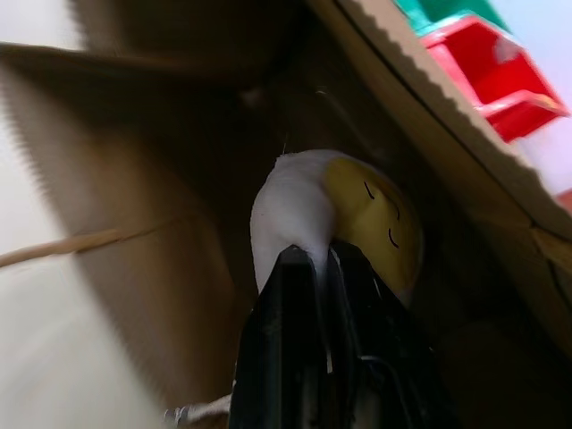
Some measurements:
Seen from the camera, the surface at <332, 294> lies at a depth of 7 centimetres.
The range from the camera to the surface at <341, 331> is 7 centimetres.
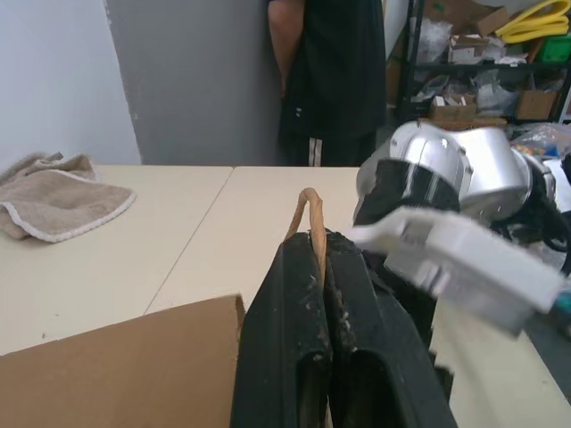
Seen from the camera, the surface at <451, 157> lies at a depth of 21 centimetres.
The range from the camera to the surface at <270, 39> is 92 centimetres.
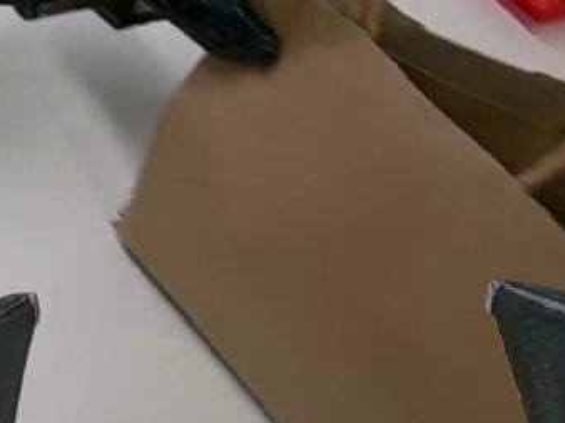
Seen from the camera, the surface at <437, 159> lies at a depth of 21 centimetres.
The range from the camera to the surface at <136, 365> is 28 centimetres.
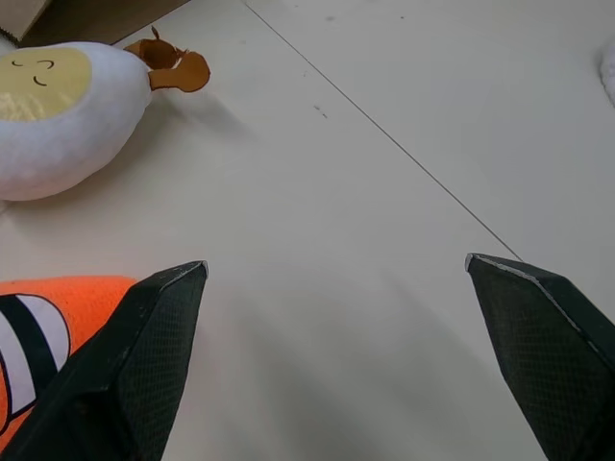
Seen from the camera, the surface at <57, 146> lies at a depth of 17 centimetres.
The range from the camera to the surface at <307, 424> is 14 centimetres.
